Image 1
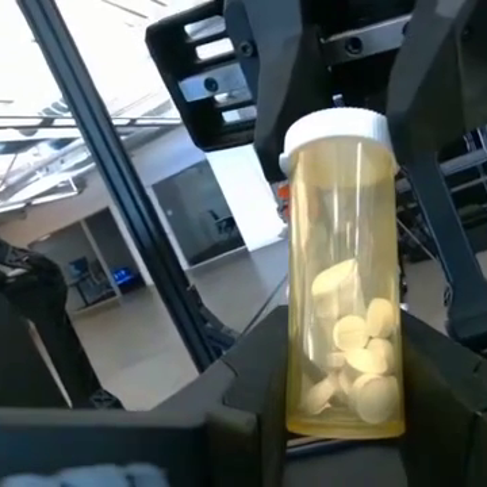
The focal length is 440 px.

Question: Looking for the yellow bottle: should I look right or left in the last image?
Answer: right

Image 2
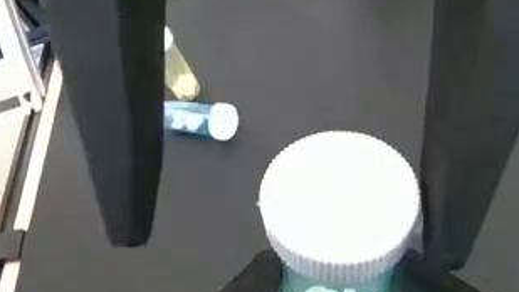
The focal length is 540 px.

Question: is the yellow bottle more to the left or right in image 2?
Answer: left

